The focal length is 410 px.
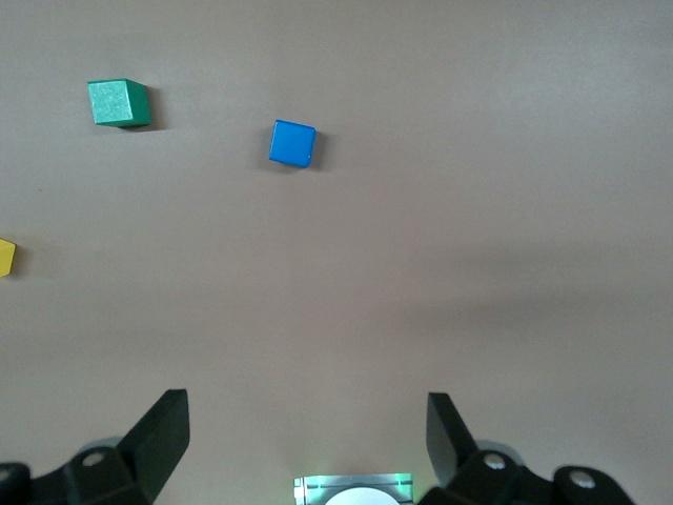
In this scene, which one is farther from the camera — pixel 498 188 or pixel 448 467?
pixel 498 188

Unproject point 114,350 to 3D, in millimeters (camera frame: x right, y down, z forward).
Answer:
(-342, 147, 613)

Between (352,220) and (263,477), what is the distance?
0.449m

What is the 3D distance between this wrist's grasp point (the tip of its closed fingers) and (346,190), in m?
0.424

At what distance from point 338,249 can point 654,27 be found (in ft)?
1.629

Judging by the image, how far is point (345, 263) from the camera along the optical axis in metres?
0.584

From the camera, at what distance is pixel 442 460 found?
127 mm

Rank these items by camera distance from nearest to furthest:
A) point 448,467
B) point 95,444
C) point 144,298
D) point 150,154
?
point 448,467, point 150,154, point 144,298, point 95,444

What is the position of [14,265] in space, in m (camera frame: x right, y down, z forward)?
(-0.469, 0.017, 0.582)

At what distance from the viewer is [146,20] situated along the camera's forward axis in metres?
0.511

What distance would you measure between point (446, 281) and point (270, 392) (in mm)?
318

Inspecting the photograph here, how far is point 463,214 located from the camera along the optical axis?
56.9 cm

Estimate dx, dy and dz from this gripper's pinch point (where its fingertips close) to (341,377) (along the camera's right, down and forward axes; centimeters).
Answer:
(1.4, 12.9, 46.1)

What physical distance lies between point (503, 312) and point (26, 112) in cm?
71.6

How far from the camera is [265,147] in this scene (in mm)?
548

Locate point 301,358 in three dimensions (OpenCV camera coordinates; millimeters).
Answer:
(-57, 158, 617)

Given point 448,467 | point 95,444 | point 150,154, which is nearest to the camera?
point 448,467

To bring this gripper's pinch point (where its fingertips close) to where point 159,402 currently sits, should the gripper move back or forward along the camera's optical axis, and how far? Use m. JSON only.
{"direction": "back", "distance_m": 0.028}

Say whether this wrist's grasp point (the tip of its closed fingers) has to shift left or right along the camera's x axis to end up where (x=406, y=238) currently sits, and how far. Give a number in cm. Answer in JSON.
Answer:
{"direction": "right", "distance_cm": 10.6}

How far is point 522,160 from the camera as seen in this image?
1.812 feet

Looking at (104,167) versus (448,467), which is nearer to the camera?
(448,467)

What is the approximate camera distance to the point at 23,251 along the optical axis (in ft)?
1.895

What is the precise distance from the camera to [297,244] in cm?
57.8

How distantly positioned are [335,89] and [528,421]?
22.92 inches

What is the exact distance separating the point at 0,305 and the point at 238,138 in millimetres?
435

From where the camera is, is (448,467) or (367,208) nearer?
(448,467)

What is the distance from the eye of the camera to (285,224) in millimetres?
571
